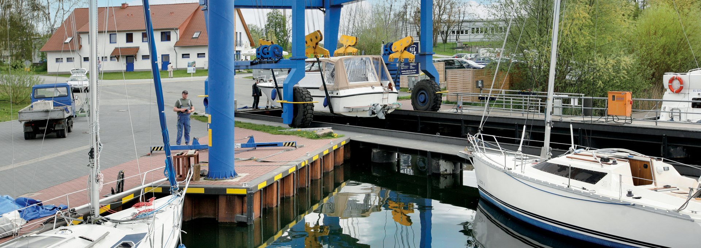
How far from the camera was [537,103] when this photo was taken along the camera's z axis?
19141mm

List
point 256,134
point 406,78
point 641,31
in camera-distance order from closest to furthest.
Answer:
1. point 256,134
2. point 641,31
3. point 406,78

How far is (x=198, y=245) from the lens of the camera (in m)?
10.3

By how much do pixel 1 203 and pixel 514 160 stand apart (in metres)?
9.54

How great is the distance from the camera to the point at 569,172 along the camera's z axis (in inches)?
415

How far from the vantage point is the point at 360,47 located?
135 feet

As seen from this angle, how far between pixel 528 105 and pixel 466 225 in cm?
708

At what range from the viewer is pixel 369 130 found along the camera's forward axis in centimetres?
1936

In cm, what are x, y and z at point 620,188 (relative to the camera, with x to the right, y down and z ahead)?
(473, 113, 988)

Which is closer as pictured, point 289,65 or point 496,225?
point 496,225

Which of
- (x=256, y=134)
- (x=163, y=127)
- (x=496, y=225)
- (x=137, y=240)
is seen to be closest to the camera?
(x=137, y=240)

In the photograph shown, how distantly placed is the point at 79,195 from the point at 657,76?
93.7 ft

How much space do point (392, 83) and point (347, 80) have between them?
182 cm

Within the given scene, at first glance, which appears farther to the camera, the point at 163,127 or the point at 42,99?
the point at 42,99

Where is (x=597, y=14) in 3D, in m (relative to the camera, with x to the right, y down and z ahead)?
(10.89, -4.82, 24.88)

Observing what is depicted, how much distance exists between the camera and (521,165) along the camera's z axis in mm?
11734

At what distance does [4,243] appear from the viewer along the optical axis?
7.07 m

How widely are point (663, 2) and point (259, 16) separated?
77.1ft

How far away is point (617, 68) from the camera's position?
25094 mm

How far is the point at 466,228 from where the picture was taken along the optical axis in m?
12.1

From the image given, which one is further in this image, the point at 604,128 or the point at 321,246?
the point at 604,128

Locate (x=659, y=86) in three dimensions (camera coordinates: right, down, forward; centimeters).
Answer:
(1548, -190, 2825)

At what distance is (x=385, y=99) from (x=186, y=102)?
6992mm
